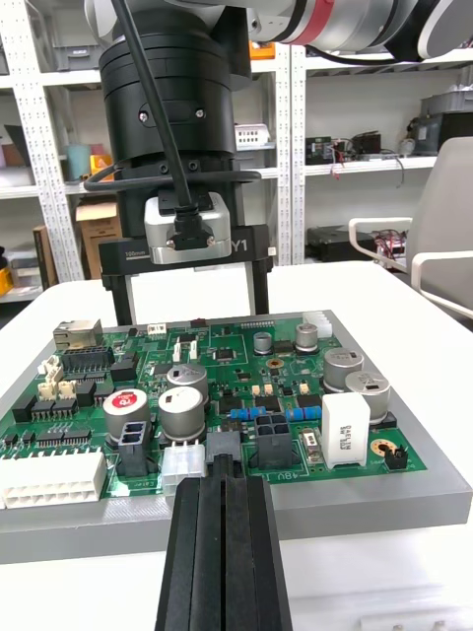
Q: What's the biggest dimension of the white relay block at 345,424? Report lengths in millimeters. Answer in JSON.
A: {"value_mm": 25}
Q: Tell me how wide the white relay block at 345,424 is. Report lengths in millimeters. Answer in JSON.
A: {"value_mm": 16}
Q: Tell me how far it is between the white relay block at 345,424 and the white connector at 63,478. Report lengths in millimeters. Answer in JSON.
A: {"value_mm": 98}
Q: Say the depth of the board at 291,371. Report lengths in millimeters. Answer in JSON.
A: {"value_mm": 200}
